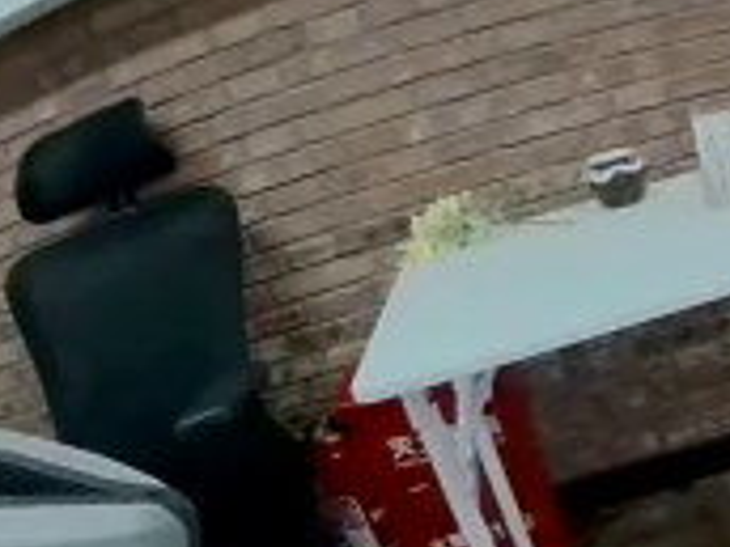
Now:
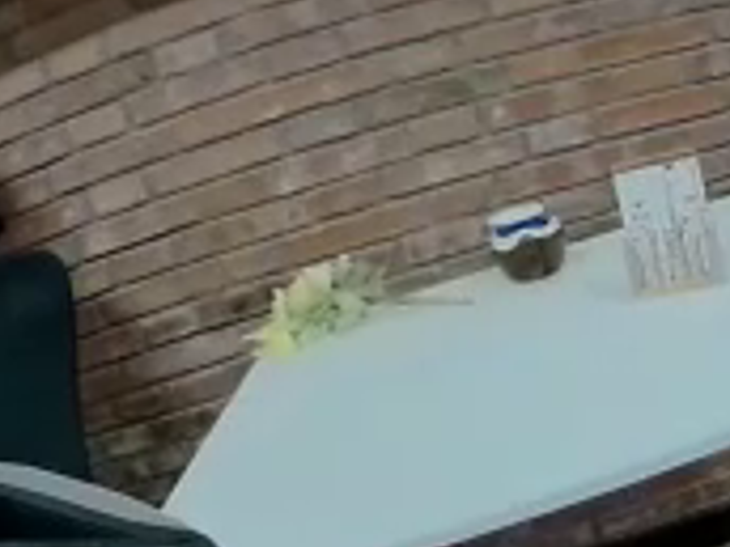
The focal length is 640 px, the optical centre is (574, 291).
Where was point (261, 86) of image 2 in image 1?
[393, 55]
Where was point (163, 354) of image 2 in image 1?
[304, 275]
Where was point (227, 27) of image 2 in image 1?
[366, 6]
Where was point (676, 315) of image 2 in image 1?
out of view
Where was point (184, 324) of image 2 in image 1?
[324, 250]
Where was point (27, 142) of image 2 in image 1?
[193, 97]
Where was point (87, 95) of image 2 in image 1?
[246, 59]
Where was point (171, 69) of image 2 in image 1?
[319, 40]
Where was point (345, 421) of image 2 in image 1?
[501, 288]
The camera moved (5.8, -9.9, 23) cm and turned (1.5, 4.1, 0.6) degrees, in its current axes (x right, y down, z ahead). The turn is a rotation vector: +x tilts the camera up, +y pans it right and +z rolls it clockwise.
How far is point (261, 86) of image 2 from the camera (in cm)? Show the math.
Same point in image 1: (393, 55)
Lens distortion: too large to triangulate
Estimated depth ≈ 92.3 cm
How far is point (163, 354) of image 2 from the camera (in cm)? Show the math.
Same point in image 1: (304, 275)
Lens distortion: too large to triangulate
Estimated depth ≈ 98.6 cm
